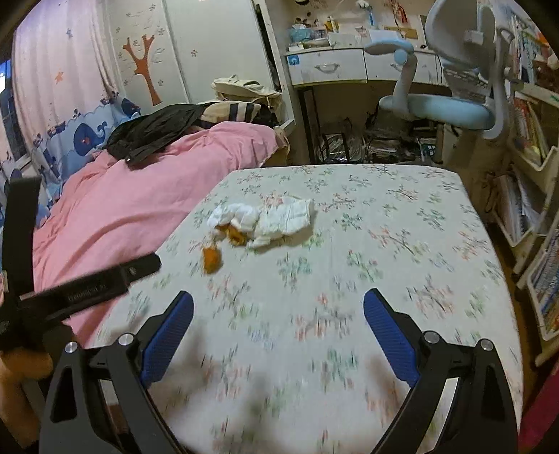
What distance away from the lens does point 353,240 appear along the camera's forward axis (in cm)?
27.1

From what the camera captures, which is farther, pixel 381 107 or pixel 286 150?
pixel 286 150

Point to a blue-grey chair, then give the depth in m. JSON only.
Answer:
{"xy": [449, 111], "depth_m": 0.419}

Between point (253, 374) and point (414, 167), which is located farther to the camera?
point (414, 167)

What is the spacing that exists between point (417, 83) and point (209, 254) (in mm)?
1433

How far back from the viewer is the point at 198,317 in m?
0.221

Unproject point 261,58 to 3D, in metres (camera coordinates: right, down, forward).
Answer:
(-0.093, -0.916, 0.948)

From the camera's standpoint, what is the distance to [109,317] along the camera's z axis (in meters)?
0.227

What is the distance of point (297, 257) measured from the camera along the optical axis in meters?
0.270

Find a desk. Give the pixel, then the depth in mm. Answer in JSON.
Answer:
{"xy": [328, 67], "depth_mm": 928}

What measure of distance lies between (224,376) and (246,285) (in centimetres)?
11.1

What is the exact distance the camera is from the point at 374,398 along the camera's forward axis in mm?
122

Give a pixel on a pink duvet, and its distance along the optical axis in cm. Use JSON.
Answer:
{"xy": [134, 193], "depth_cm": 43.0}

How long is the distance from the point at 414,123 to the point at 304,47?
0.944 meters

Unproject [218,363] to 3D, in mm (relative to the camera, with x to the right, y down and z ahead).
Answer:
(-57, 128, 174)

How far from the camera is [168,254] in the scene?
12.60 inches

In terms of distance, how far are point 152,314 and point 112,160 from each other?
1192 millimetres

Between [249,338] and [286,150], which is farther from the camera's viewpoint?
[286,150]

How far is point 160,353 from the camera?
0.068 m

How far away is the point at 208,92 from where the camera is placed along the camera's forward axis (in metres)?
1.145

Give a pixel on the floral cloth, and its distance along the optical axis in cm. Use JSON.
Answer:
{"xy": [386, 250], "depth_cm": 24.5}
